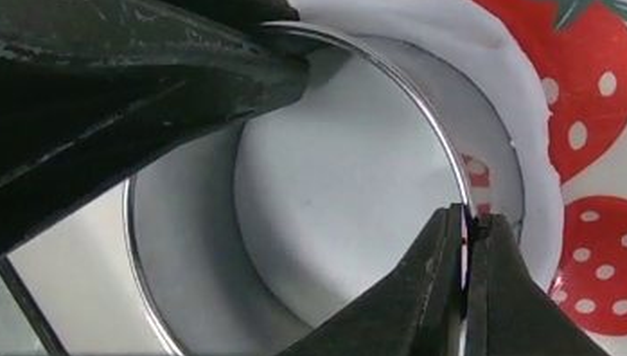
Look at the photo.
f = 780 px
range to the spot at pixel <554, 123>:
16.6 cm
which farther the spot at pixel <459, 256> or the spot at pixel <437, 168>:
the spot at pixel <437, 168>
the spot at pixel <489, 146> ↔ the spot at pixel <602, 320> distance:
4.7 cm
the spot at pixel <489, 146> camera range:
16.5 cm
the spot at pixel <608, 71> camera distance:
15.7 cm
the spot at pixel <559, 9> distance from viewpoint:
16.1 cm
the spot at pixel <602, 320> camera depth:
16.7 cm
